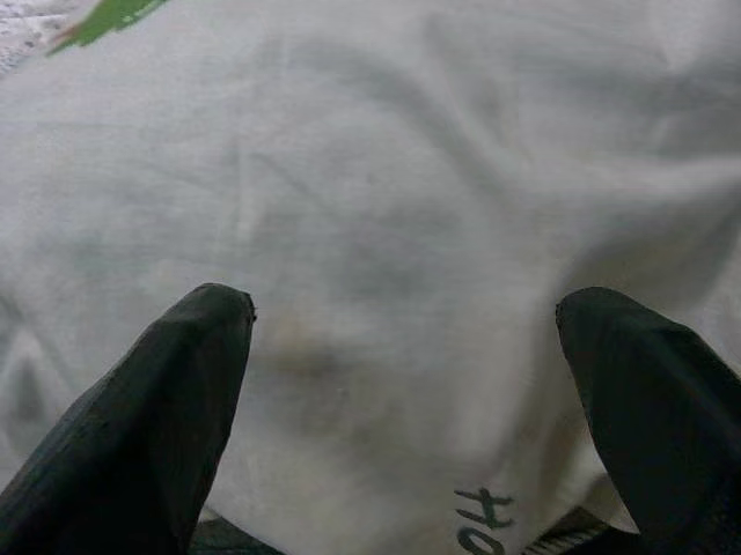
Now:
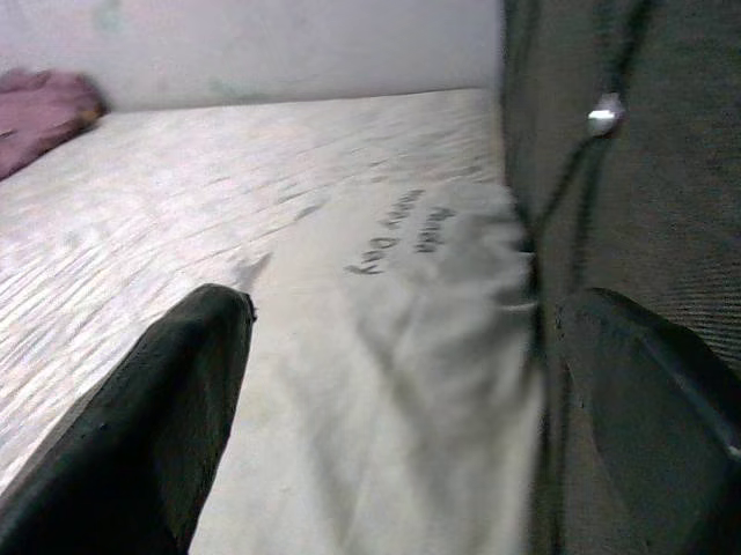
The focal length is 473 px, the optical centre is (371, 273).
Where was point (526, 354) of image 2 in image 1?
out of view
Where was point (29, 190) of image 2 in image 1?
out of view
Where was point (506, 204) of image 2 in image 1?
out of view
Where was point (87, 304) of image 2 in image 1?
out of view
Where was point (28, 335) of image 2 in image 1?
out of view
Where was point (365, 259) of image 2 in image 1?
out of view
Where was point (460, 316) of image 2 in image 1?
out of view
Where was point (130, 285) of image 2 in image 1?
out of view
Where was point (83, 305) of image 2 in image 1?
out of view
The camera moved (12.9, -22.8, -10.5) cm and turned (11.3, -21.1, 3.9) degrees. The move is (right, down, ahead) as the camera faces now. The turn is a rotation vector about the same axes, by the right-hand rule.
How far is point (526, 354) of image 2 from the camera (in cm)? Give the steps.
Match in image 1: out of view, so can't triangulate
Depth by eye ≈ 34.3 cm
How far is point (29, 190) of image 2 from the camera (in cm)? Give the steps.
Match in image 1: out of view, so can't triangulate
Depth by eye ≈ 110.4 cm
